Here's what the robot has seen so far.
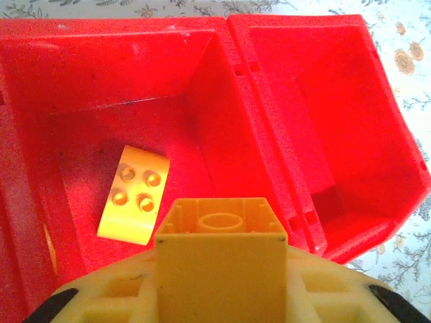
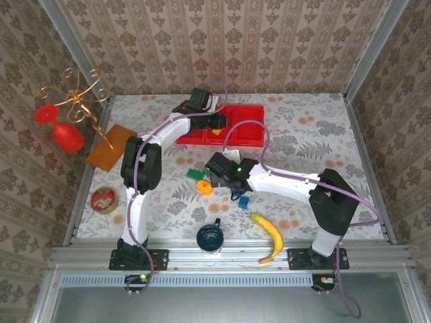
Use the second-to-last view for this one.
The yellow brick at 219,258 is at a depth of 59 mm.
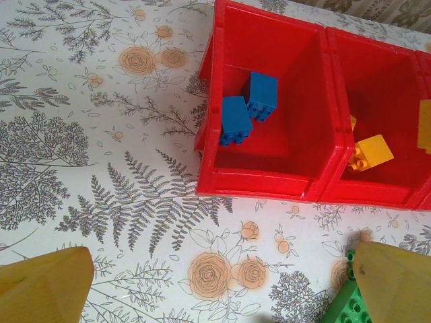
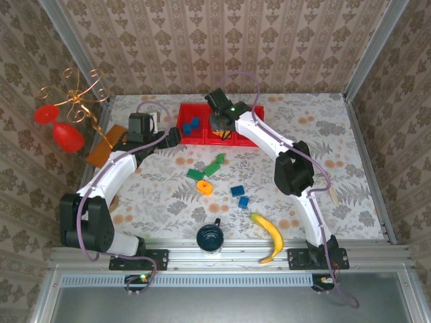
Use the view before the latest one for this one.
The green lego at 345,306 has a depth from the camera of 242 mm.
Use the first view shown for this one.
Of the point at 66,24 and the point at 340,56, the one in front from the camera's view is the point at 66,24.
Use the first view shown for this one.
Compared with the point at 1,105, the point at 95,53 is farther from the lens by 29 mm.
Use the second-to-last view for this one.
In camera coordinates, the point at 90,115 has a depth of 260 mm.
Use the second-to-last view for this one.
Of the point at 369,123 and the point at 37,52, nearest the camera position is the point at 37,52.
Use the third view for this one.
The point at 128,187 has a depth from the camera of 246 mm.
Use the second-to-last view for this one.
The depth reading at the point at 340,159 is 233 mm.
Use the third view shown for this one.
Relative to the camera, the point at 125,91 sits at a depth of 278 mm.
